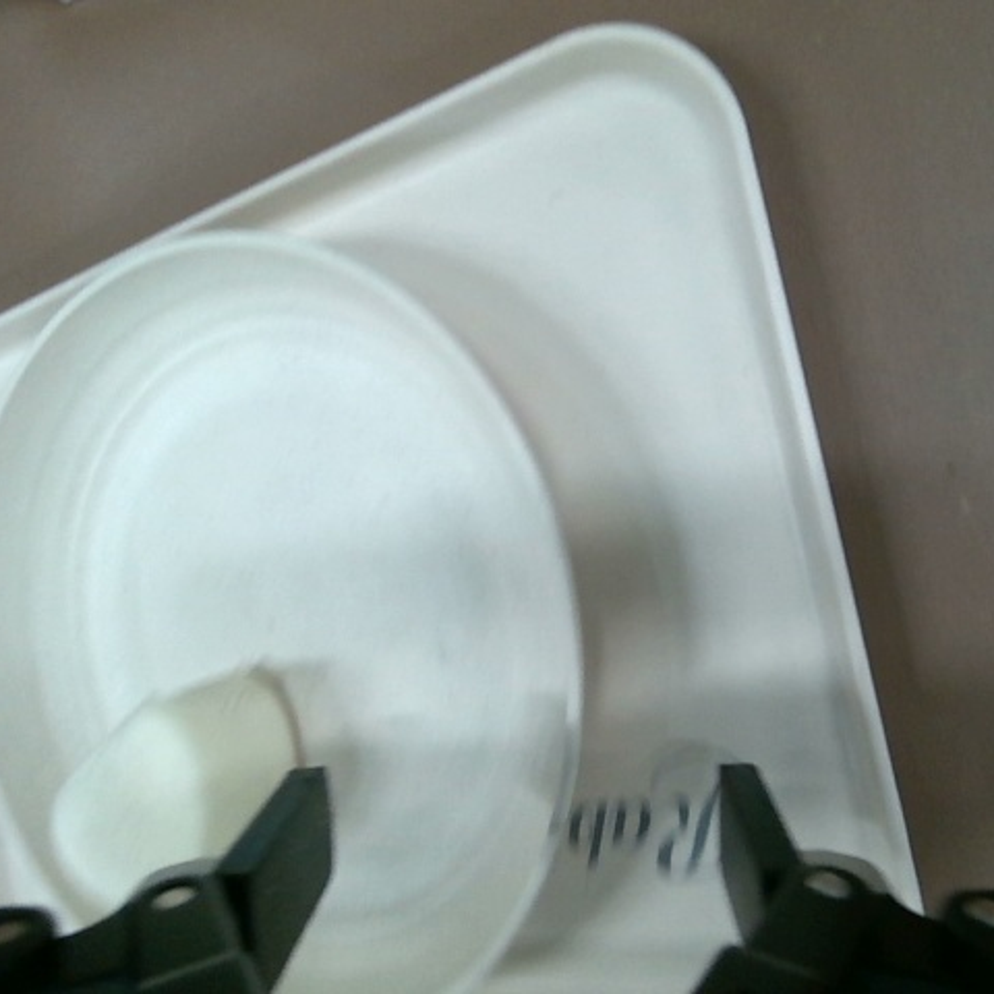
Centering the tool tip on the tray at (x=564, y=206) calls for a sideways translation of 8 mm to the right.
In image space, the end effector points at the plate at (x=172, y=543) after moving up.
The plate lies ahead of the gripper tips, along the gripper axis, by 70 mm.
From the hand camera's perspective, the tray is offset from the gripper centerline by 121 mm up.
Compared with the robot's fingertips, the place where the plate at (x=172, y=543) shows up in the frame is higher.
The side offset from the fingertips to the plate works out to 104 mm to the left.
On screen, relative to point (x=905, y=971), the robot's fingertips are higher.
